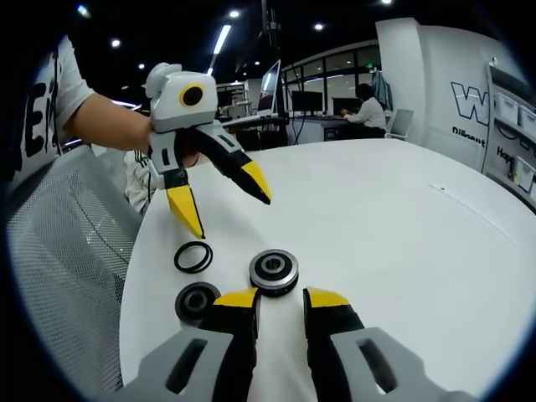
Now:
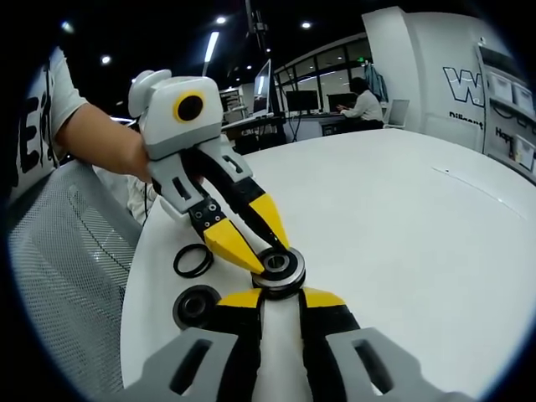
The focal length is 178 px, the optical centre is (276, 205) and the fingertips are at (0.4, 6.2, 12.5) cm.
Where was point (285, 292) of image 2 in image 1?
[280, 292]
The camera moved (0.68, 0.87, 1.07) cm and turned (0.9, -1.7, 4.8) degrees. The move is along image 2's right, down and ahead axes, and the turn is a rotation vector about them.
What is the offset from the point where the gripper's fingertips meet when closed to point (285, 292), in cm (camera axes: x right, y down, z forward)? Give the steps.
Same point in image 1: (280, 292)
Lens distortion: small
With the camera's turn undone = (280, 292) rotated by (-0.9, 1.7, -4.8) degrees = (293, 295)
Shift in x = 293 - 285 = 8 px, too small to triangulate
Depth by eye ≈ 11.6 cm
Right of the camera ≈ 0.6 cm
Down from the camera ≈ 6.2 cm
Offset = (right, down, depth) - fingertips = (0.6, 6.2, 11.6) - (0.4, 6.2, 12.5) = (0.2, 0.0, -0.9) cm
Would the fingertips close on that exact spot? yes
